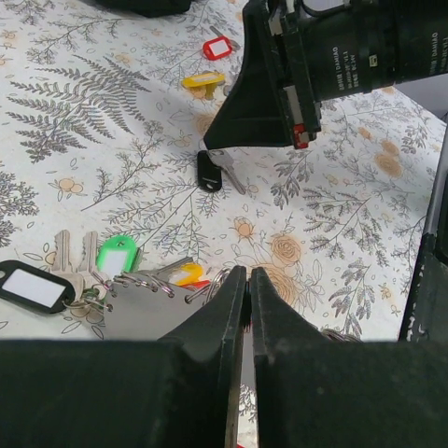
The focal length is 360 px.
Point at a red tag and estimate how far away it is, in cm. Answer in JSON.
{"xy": [215, 49], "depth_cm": 42.8}
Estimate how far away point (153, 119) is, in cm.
32.6
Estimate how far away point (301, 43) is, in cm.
22.4
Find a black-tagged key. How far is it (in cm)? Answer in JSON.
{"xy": [14, 280], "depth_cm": 20.2}
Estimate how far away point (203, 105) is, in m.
0.367
